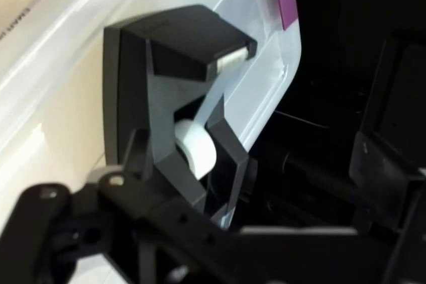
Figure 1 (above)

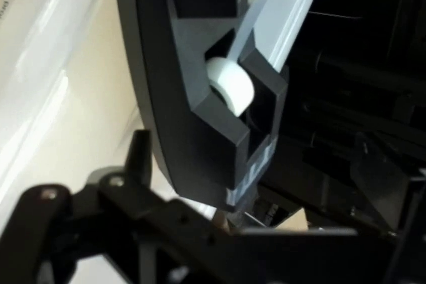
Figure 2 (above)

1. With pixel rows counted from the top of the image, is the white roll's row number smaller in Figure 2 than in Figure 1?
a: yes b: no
a
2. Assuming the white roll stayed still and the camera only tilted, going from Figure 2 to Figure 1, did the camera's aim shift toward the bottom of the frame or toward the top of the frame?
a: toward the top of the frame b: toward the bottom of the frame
a
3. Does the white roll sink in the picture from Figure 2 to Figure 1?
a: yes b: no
a
